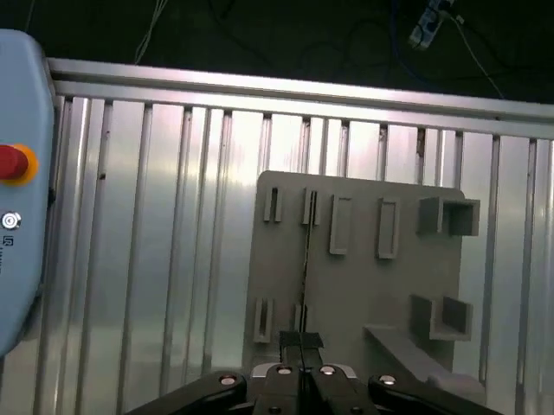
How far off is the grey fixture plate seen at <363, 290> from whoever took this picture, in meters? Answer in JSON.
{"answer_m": 0.333}
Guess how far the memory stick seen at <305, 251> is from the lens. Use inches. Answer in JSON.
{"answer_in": 13.0}
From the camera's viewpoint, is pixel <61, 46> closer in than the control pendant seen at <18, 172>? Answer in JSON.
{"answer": false}
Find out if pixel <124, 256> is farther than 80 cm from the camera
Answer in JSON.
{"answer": false}
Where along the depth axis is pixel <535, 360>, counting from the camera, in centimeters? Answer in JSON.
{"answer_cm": 34.5}
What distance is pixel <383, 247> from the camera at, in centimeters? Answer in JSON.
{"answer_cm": 32.7}
